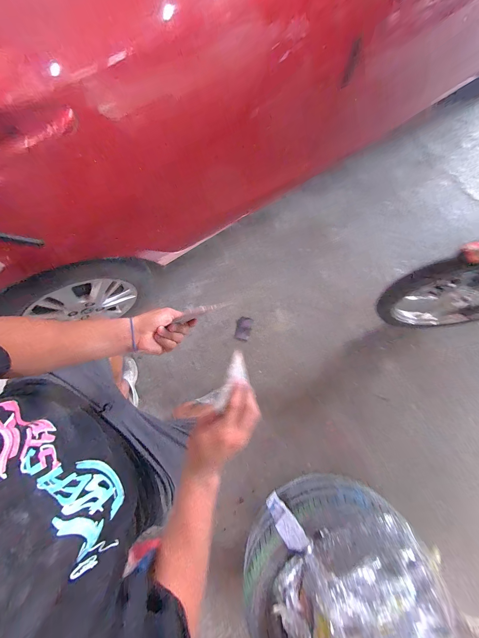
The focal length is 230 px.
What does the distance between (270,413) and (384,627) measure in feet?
2.21

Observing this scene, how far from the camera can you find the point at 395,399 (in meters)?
1.08

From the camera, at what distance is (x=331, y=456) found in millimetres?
1042

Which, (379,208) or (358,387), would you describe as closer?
(358,387)

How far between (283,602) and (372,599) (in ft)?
0.90

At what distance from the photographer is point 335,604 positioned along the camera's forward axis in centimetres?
69.2

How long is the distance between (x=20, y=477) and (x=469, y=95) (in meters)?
2.54

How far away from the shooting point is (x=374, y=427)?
1.06 meters

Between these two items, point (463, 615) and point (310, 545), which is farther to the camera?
point (463, 615)

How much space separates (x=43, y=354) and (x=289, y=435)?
41.17 inches

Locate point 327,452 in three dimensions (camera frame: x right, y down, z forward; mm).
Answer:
(401, 610, 1043)

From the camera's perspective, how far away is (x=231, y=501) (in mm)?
1114

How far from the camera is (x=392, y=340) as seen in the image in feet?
3.75

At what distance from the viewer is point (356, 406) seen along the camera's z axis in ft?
3.44

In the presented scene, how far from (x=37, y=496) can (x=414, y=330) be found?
4.555ft

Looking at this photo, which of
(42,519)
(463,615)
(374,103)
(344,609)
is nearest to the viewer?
(42,519)

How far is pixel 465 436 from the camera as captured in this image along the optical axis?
115.4cm

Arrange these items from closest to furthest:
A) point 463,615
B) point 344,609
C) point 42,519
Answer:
point 42,519 → point 344,609 → point 463,615

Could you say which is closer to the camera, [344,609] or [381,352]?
[344,609]

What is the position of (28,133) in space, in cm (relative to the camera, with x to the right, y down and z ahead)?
(-34.0, -30.0, 36.8)

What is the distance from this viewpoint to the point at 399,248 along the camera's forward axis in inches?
48.81

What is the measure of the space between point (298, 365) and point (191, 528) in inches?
36.77

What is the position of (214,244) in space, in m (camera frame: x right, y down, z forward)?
(-0.137, -0.407, 1.241)
